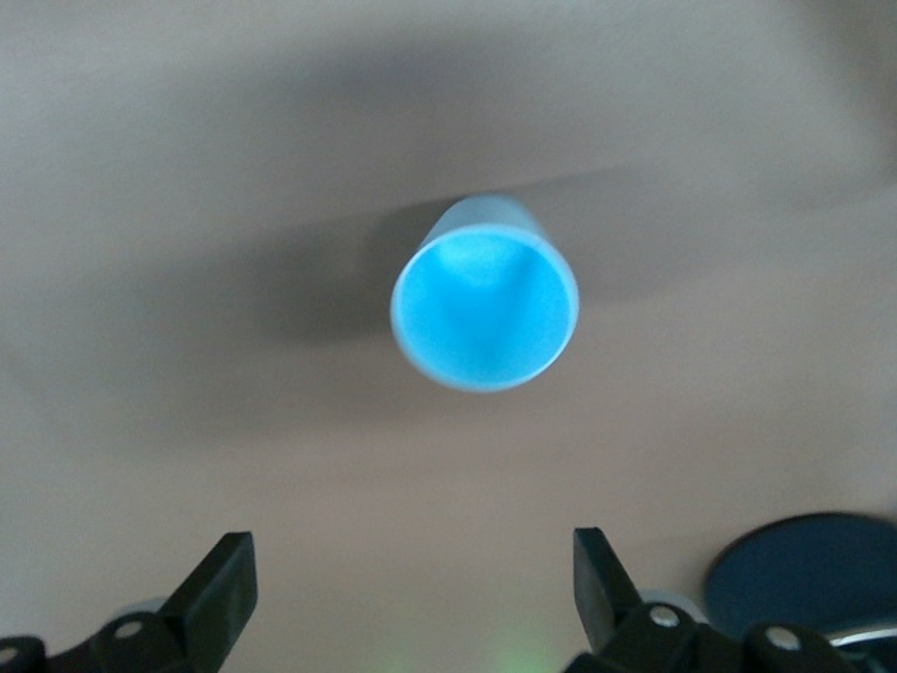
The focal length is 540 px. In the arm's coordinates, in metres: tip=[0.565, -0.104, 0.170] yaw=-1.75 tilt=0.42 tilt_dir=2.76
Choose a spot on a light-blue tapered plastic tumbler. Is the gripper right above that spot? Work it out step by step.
Light-blue tapered plastic tumbler: at (484, 311)
Going straight down, the gripper lands at: (443, 363)
Gap right in the image: about 0.017 m
Gap up in the image: about -0.004 m
Image right, in the arm's axes = (cos(yaw), sin(yaw)) = (cos(-1.75), sin(-1.75)) = (-0.178, -0.984)
Image up, in the arm's axes = (-sin(yaw), cos(yaw)) = (0.984, -0.178)
Move = gap right * image right + gap up * image up = 0.017 * (-0.178, -0.984) + (-0.004) * (0.984, -0.178) = (-0.007, -0.016) m
Target = tip + move = (0.565, -0.104) + (-0.007, -0.016) = (0.558, -0.120) m
Length of the move = sqrt((-0.007)^2 + (-0.016)^2) = 0.017 m
Lined up (within 0.02 m)? 0.017 < 0.02, so yes
